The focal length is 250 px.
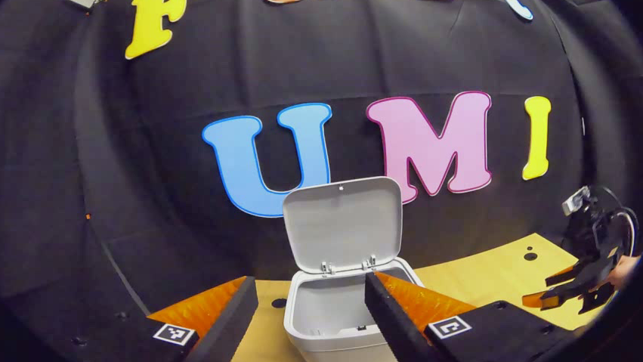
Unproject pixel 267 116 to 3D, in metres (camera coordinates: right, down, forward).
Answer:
(-0.132, -0.180, 0.567)

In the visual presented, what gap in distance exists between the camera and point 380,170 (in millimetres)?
612

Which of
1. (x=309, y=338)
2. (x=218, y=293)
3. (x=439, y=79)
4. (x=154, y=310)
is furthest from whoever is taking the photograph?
(x=154, y=310)

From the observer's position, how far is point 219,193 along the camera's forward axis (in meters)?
0.64

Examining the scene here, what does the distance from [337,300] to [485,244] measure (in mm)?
596

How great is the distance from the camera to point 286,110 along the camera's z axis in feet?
1.85

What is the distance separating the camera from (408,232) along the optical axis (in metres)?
0.68

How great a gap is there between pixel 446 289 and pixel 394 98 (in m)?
0.67

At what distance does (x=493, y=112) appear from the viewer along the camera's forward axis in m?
0.55

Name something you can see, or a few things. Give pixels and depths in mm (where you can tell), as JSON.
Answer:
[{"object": "desktop", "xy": [488, 273], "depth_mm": 620}, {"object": "bin", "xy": [337, 334]}]

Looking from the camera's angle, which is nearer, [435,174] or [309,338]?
[309,338]

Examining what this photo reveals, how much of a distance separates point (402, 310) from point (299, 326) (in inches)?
12.68

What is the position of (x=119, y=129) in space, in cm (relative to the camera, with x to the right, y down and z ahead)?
(-61.9, -16.3, 53.6)

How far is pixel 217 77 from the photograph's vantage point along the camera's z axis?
53.5cm

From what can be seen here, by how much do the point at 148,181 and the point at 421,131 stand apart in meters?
0.81

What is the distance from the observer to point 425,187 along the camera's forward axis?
2.050 ft

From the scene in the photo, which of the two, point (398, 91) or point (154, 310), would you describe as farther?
point (154, 310)

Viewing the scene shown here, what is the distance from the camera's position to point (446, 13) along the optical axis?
487 mm
